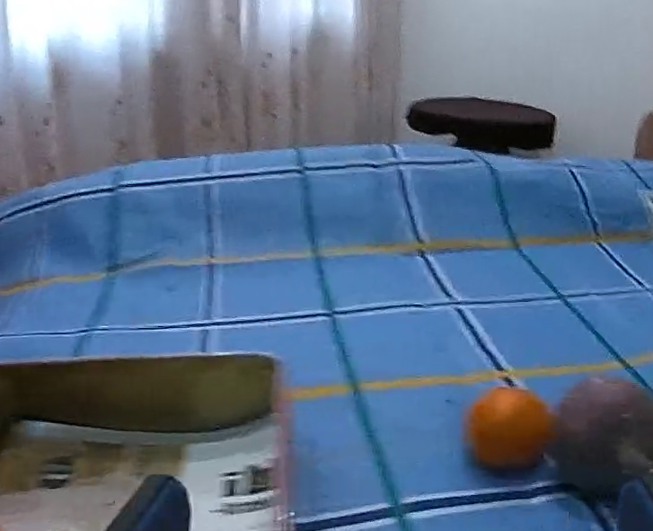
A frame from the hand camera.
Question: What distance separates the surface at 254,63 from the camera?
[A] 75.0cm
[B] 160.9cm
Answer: [B] 160.9cm

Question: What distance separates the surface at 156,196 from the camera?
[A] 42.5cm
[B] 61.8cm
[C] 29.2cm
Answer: [A] 42.5cm

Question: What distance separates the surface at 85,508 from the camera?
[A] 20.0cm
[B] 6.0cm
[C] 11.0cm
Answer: [A] 20.0cm

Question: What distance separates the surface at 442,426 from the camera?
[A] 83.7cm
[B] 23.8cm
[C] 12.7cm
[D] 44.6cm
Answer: [B] 23.8cm

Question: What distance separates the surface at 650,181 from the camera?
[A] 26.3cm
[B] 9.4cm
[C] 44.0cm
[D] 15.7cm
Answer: [C] 44.0cm

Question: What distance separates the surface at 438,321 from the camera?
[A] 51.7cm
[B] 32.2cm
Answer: [B] 32.2cm

